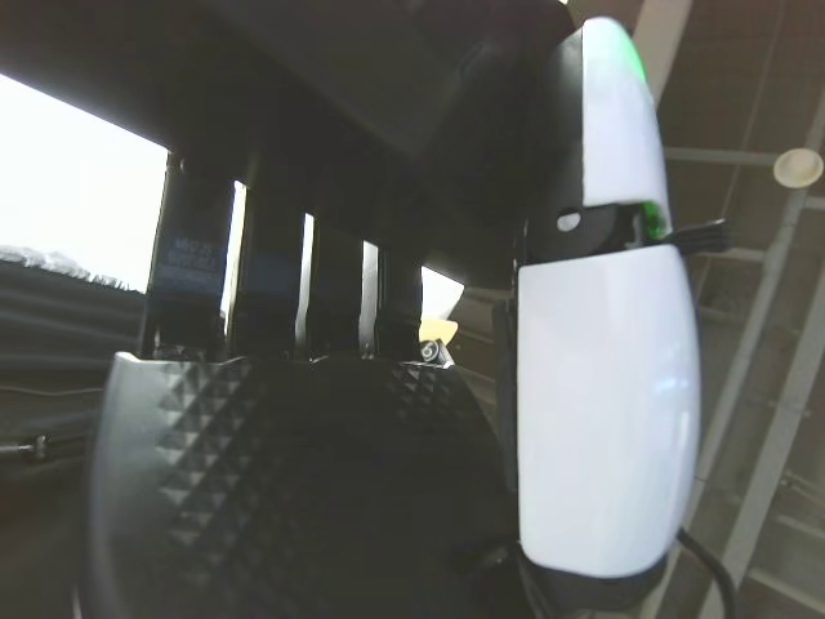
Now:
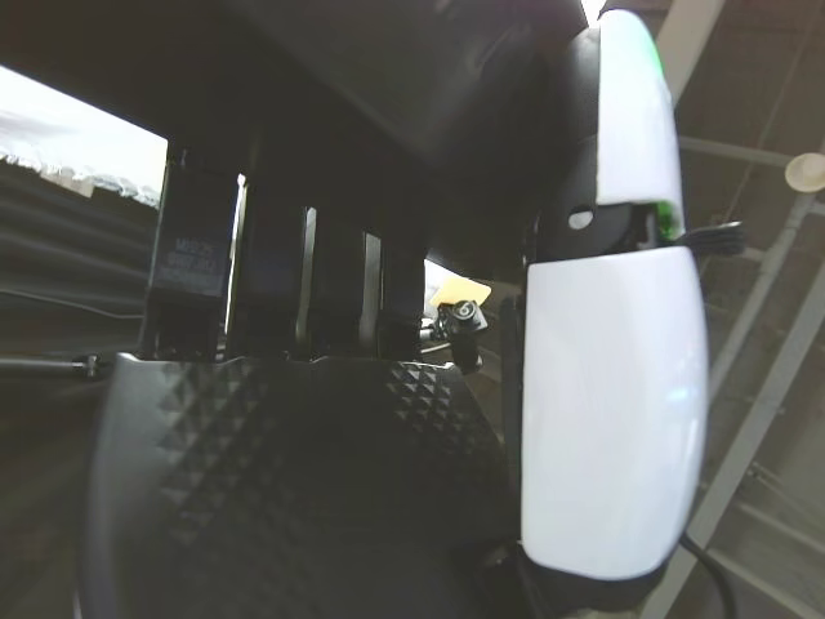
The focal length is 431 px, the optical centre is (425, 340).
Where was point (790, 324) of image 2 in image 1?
[803, 322]
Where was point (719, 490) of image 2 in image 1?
[754, 504]
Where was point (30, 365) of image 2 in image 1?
out of view
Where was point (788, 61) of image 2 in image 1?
[760, 63]
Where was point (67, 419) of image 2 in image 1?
[18, 507]
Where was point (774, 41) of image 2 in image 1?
[743, 46]
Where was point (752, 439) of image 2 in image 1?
[780, 446]
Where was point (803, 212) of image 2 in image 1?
[798, 208]
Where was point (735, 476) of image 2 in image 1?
[768, 487]
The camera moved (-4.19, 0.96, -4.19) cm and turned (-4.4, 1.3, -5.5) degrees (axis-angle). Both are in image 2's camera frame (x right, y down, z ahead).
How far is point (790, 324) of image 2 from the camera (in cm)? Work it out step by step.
Same point in image 1: (803, 322)
Lens distortion: too large to triangulate
Depth by eye: about 198.3 cm
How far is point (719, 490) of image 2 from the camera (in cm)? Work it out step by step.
Same point in image 1: (754, 504)
Lens distortion: too large to triangulate
Depth by eye: about 203.0 cm
